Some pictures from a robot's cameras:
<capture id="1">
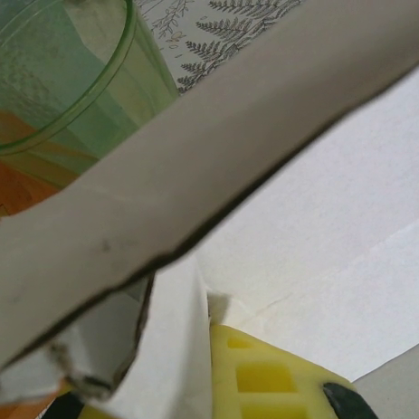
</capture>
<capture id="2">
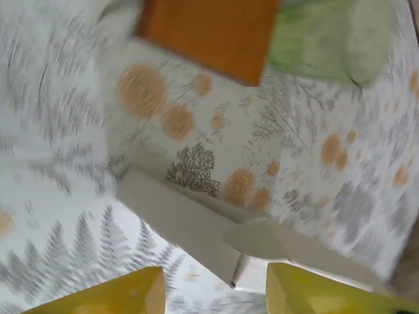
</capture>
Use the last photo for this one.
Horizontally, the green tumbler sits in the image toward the right.
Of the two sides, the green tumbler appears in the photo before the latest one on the left.
